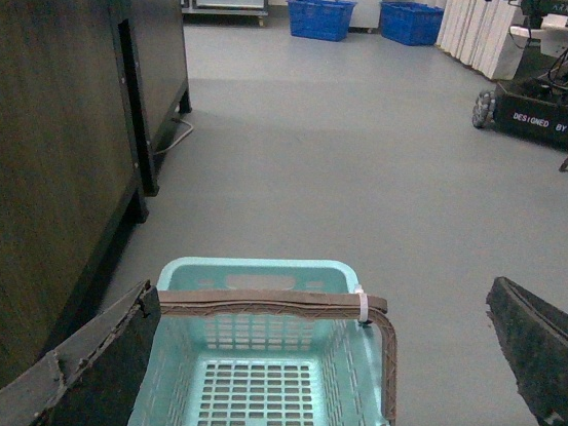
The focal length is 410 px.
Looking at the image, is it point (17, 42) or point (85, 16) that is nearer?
point (17, 42)

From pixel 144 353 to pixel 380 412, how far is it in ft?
1.267

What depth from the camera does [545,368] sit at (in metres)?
0.082

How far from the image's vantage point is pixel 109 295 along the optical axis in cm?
79.4

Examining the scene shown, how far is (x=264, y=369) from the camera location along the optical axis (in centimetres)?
68.4

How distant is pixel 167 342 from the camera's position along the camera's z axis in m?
0.581

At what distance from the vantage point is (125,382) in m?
0.084

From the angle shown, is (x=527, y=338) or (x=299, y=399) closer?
(x=527, y=338)

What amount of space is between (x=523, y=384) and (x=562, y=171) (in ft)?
5.126

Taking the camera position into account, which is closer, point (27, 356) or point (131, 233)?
point (27, 356)

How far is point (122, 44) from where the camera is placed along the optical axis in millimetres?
903

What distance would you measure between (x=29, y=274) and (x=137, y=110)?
551mm

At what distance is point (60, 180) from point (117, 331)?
0.612m

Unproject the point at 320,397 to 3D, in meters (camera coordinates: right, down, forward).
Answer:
(0.058, 0.289, 0.639)

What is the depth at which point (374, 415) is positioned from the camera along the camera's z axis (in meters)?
0.429

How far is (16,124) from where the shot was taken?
50.1 cm

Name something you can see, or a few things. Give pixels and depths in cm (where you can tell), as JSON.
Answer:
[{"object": "handle", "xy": [260, 305], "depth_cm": 40.4}, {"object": "basket", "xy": [250, 267]}, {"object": "dark wood-panelled cabinet", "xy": [34, 166], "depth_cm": 53.8}]

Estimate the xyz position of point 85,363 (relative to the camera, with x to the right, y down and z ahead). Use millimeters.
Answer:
(-35, 27, 71)
